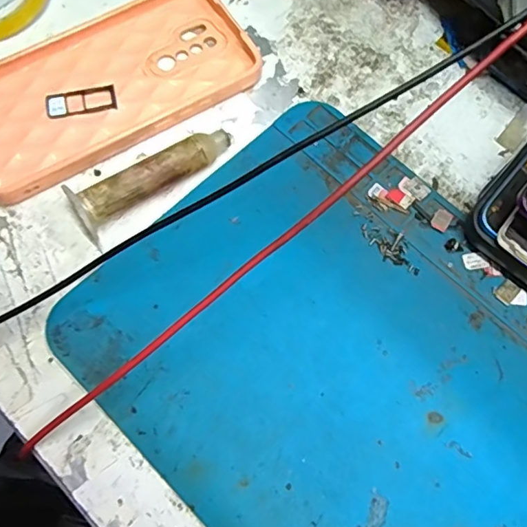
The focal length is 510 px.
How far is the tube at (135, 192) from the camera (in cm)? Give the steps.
Edges: (85, 232), (224, 130)
True size ≈ 8.8 cm
Size in the image = √((224 - 85)² + (232 - 130)²) = 172 px
Depth = focal length × true size / size in the image = 510 × 8.8 / 172 = 26.1 cm
